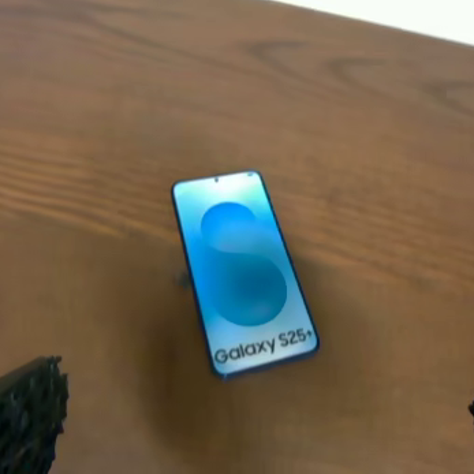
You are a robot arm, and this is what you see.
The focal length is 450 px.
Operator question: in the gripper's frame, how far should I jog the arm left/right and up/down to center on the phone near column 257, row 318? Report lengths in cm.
Go 1.1 cm to the left and 11.7 cm down.
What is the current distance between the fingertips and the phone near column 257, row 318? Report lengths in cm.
Something like 21.1 cm.
